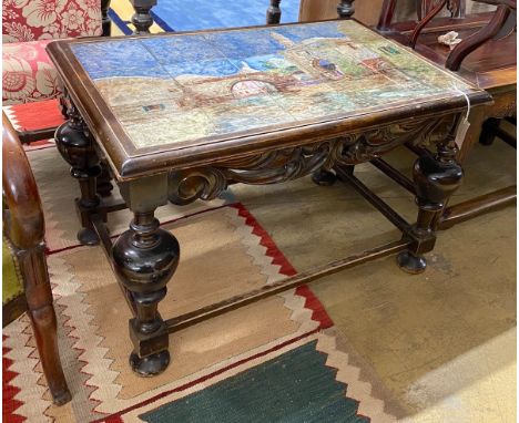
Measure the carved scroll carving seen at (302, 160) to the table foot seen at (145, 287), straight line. The carved scroll carving seen at (302, 160) and the table foot seen at (145, 287) sit about 44 cm from each other.
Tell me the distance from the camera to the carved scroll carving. The depth of the carved scroll carving is 189 cm.
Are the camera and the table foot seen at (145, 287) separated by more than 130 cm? Yes.
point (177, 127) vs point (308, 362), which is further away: Of point (177, 127) and point (308, 362), the one farther from the camera is point (308, 362).
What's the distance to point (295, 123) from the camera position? From the viewpoint of this photo, point (295, 123) is 181 cm away.
